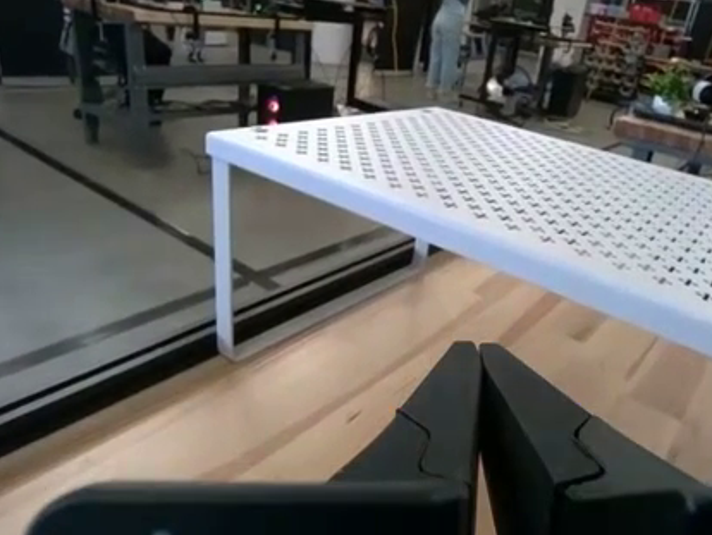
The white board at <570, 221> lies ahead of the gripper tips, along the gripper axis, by 152 millimeters.
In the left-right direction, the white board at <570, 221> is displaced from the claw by 51 millimeters to the right.
